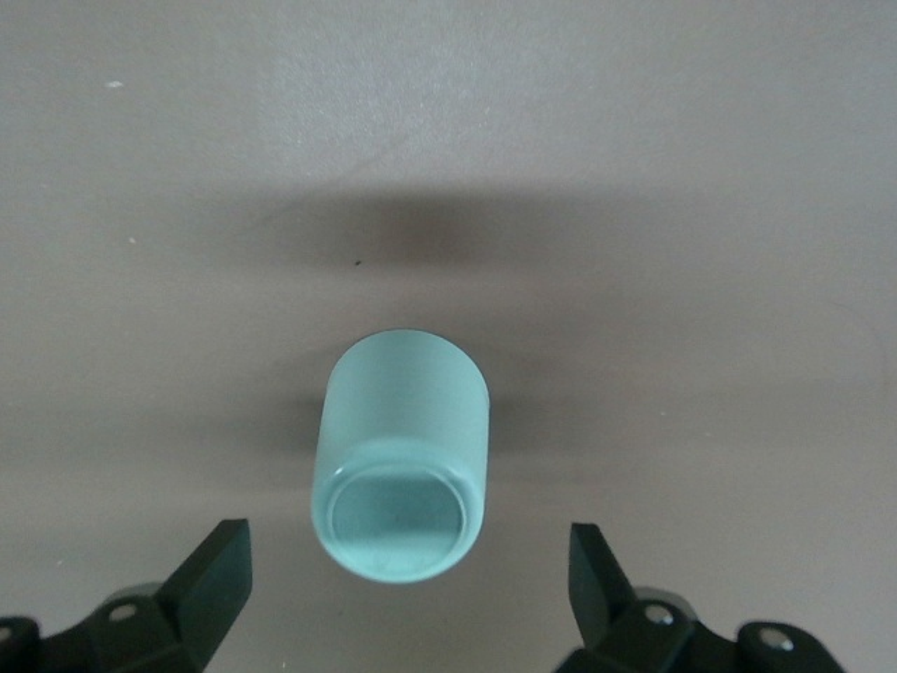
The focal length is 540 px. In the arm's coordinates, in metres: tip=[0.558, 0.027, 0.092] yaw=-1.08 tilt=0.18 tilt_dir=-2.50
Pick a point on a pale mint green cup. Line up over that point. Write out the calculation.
Pale mint green cup: pixel (402, 440)
Where the gripper would land: (417, 515)
Offset right in the picture ≈ -0.004 m
Offset up in the picture ≈ 0.024 m
Picture right, in the arm's axes = (cos(yaw), sin(yaw)) = (cos(-1.08), sin(-1.08)) = (0.471, -0.882)
Picture up, in the arm's axes = (-sin(yaw), cos(yaw)) = (0.882, 0.471)
Move = offset right · picture right + offset up · picture up = -0.004 · (0.471, -0.882) + 0.024 · (0.882, 0.471) = (0.019, 0.015) m
Target = tip + move = (0.558, 0.027) + (0.019, 0.015) = (0.577, 0.042) m
Distance to move = √(0.019² + 0.015²) = 0.024 m
Lined up before the move (within 0.02 m)? 0.024 ≥ 0.02, so no
